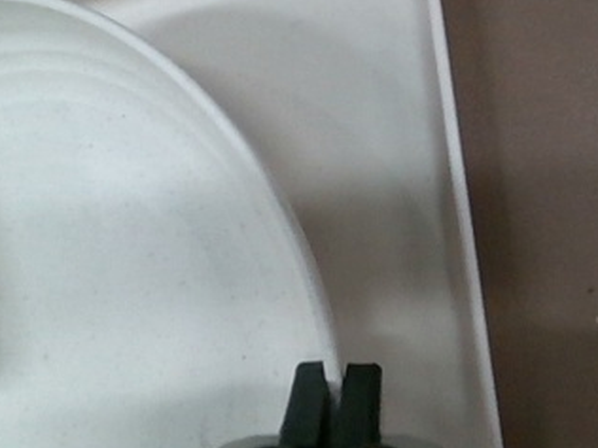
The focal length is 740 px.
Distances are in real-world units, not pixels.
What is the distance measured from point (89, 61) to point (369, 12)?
0.245 ft

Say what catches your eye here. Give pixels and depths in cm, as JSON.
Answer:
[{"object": "tray", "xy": [392, 59], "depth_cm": 19.5}, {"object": "plate", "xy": [118, 229], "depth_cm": 20.4}]

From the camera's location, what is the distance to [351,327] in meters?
0.205

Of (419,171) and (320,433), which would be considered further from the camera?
(419,171)

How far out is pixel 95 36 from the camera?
18.0cm

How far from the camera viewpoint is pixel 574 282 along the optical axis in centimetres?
18.1

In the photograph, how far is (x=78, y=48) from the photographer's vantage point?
188 mm

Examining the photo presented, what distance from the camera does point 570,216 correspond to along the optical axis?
0.592 ft

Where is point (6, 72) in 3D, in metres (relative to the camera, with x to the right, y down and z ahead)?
(-0.076, -0.040, 0.199)

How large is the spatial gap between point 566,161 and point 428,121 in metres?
0.037

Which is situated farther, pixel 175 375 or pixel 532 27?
pixel 175 375

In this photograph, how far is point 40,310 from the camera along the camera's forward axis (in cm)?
22.0

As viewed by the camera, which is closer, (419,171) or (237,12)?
(419,171)

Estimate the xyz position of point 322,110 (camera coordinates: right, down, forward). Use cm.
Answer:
(0.7, -3.2, 20.5)

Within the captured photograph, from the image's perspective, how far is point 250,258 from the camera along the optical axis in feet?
0.619

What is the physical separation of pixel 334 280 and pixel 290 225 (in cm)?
4.6

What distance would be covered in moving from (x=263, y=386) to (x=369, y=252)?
0.044 meters

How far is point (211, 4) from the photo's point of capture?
221 mm
